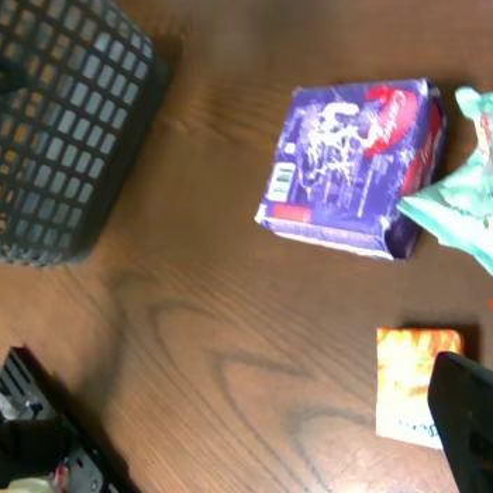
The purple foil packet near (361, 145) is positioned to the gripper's right.
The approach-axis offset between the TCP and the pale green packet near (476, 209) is 7.8in.
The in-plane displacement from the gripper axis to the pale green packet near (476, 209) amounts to 7.2in to the right and 1.3in down.
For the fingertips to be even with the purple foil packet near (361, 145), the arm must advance 10.5in.
